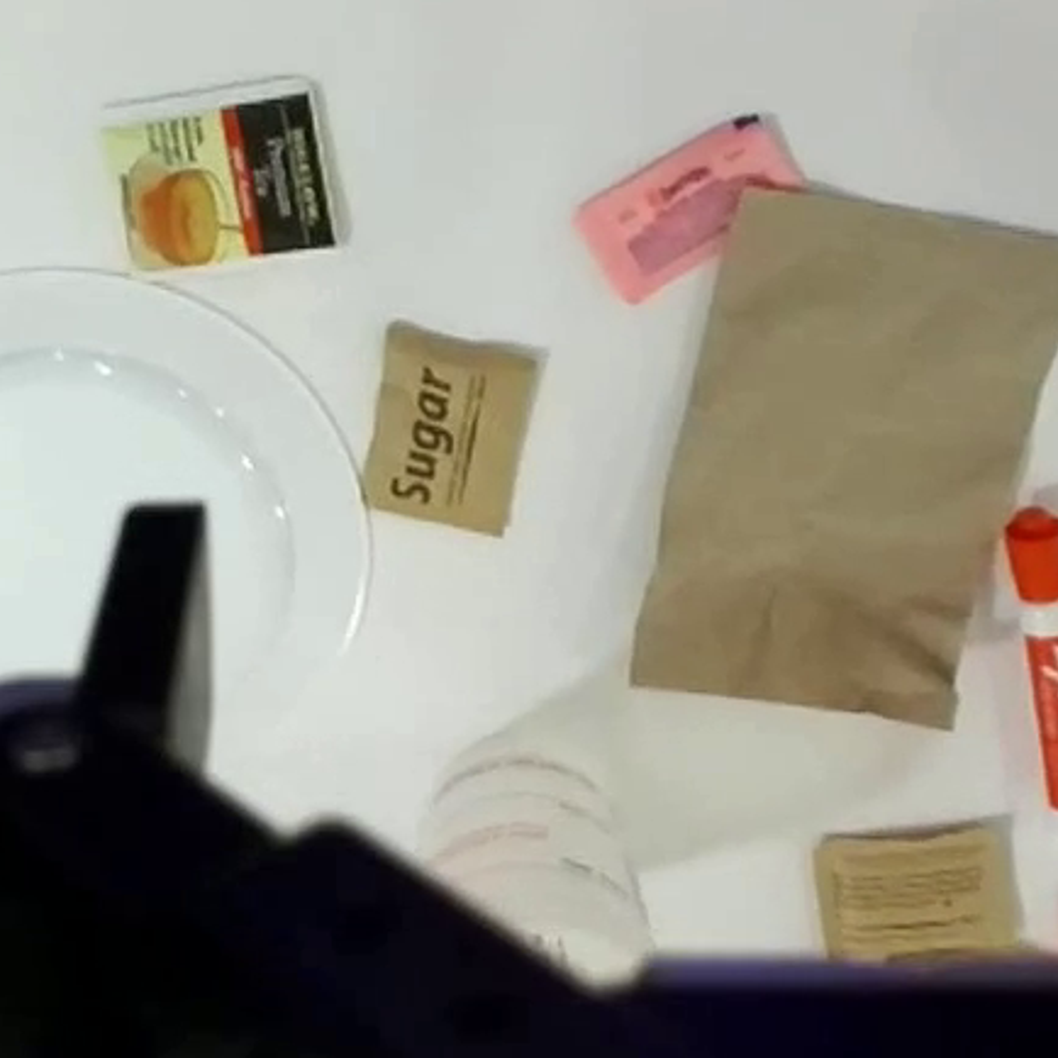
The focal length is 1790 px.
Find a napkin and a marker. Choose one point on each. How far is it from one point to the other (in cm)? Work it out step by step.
Napkin: pixel (893, 310), depth ≈ 53.1 cm
Marker: pixel (1034, 530), depth ≈ 54.7 cm
Difference across the image ≈ 8.2 cm
Depth difference = 54.7 - 53.1 = 1.6 cm
Total distance = √(difference across the image² + depth difference²) = √(8.2² + 1.6²) = 8.4 cm
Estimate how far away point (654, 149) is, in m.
0.522
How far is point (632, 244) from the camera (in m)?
0.531
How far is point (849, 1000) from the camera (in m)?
0.095
